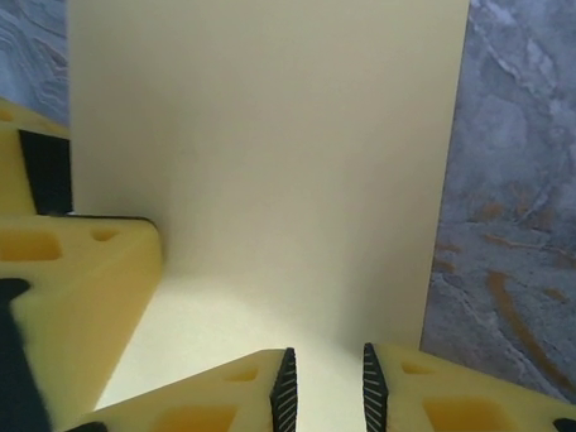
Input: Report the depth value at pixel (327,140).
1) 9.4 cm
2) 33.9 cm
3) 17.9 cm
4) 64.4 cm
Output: 1
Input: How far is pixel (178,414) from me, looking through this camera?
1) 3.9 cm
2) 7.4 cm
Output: 2
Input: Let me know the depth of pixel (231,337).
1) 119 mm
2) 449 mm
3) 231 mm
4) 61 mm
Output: 1
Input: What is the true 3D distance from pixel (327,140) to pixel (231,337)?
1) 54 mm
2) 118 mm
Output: 1
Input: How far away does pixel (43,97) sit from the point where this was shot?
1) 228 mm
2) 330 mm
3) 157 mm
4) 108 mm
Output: 3
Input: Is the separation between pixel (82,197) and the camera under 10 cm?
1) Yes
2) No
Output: 2
